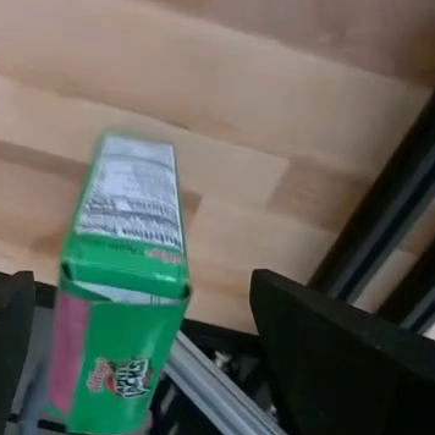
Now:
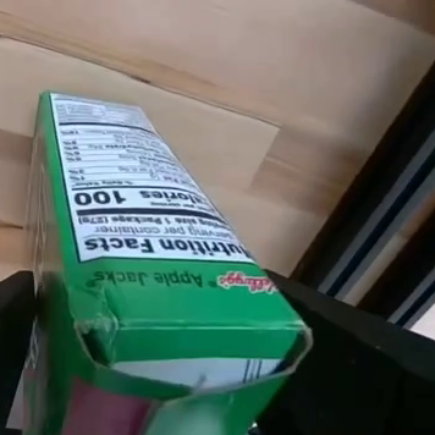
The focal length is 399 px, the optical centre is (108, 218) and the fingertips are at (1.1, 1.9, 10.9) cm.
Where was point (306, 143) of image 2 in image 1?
[316, 172]
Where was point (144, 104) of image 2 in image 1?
[181, 143]
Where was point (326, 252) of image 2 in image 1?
[335, 263]
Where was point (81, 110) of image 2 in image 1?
[122, 148]
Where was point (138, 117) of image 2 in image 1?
[163, 153]
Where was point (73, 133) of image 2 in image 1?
[108, 163]
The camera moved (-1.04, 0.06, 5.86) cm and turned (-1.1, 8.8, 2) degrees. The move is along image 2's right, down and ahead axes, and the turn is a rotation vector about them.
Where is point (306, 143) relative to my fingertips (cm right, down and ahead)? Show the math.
Same point in image 1: (316, 172)
Lens distortion: small
Corrected for the turn = (316, 172) rotated by (1.1, -8.8, -2) degrees = (242, 162)
Shift in x = 242 - 306 = -64 px
Pixels from centre = 242 - 108 = 134 px
Depth = (focal length * move right - pixels from centre * move ahead) / shift = (399 * (-1.04) - 134 * 5.86) / (-64) = (-414.96 - 785.24) / (-64) = -1200.2 / (-64) = 18.8 cm
Right of the camera = (x - centre x) * depth / focal length = (306 - 108) * 18.8 / 399 = 9.3 cm
Down from the camera = (y - centre y) * depth / focal length = (143 - 218) * 18.8 / 399 = -3.5 cm
From the fingertips = (right, down, depth) - fingertips = (9.3, -3.5, 18.8) - (1.1, 1.9, 10.9) = (8.2, -5.4, 7.9) cm
Is that point where the fingertips would close? no
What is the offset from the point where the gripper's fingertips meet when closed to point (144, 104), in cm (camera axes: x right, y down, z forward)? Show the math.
Same point in image 1: (181, 143)
Lens distortion: small
Corrected for the turn = (181, 143) rotated by (1.1, -8.8, -2) degrees = (116, 135)
Shift in y = 135 - 104 = 31 px
Pixels from centre = 135 - 218 = -83 px
Depth = (focal length * move down - pixels from centre * move ahead) / shift = (399 * 0.06 - (-83) * 5.86) / 31 = (23.94 - (-486.38)) / 31 = 510.32 / 31 = 16.5 cm
Right of the camera = (x - centre x) * depth / focal length = (144 - 108) * 16.5 / 399 = 1.5 cm
Down from the camera = (y - centre y) * depth / focal length = (104 - 218) * 16.5 / 399 = -4.7 cm
From the fingertips = (right, down, depth) - fingertips = (1.5, -4.7, 16.5) - (1.1, 1.9, 10.9) = (0.4, -6.6, 5.6) cm
Is that point where the fingertips would close? no
